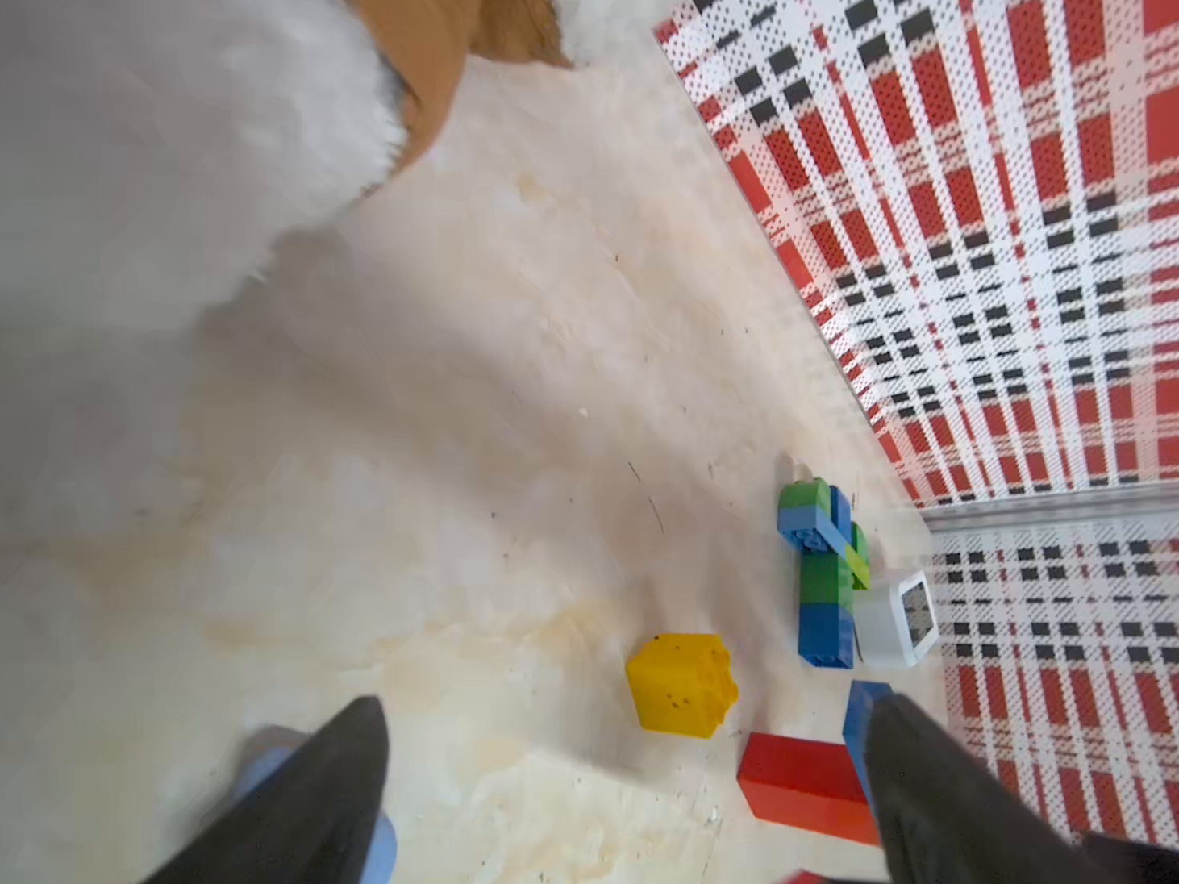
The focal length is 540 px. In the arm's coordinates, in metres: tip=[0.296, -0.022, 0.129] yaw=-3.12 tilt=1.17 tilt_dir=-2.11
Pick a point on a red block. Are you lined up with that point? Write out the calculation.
Red block: pixel (797, 777)
Going straight down, the gripper lands at: (319, 707)
Offset right in the image: about 0.259 m
Offset up in the image: about -0.043 m
Image right, in the arm's axes = (cos(yaw), sin(yaw)) = (cos(-3.12), sin(-3.12)) = (-1.000, -0.022)
Image up, in the arm's axes = (-sin(yaw), cos(yaw)) = (0.022, -1.000)
Move = offset right * image right + offset up * image up = 0.259 * (-1.000, -0.022) + (-0.043) * (0.022, -1.000) = (-0.260, 0.037) m
New position = tip + move = (0.296, -0.022) + (-0.260, 0.037) = (0.036, 0.015) m
Distance to move = sqrt((-0.260)^2 + 0.037^2) = 0.263 m
Lined up (within 0.02 m)? 0.263 >= 0.02, so no
